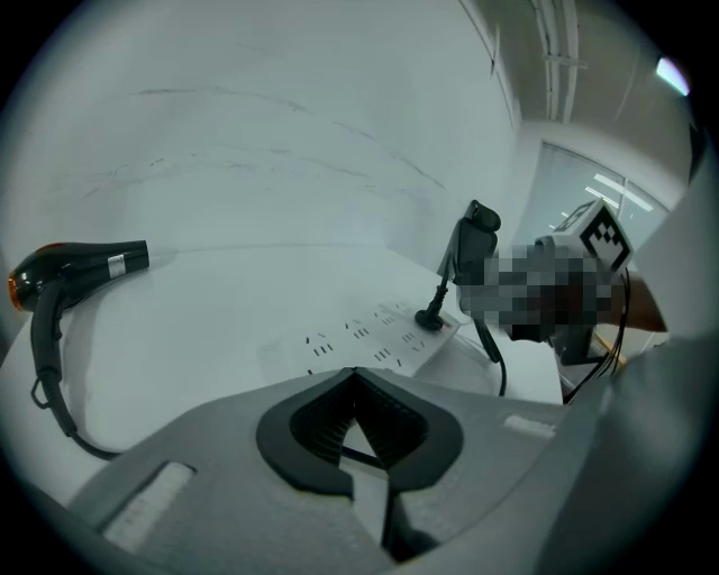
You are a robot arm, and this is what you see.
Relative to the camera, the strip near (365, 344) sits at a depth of 15.6 cm.
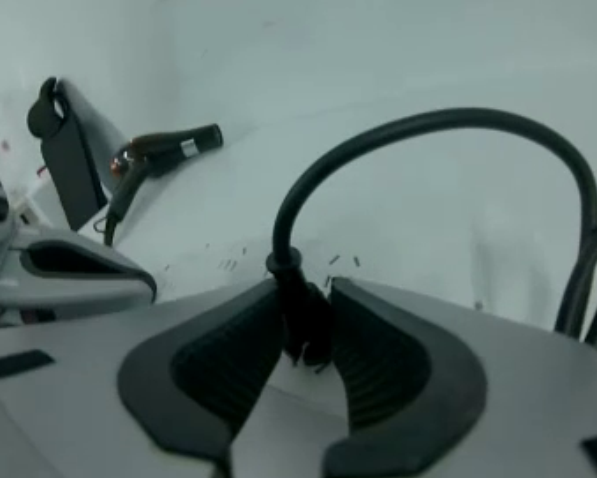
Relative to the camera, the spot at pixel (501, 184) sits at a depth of 16.6 cm.
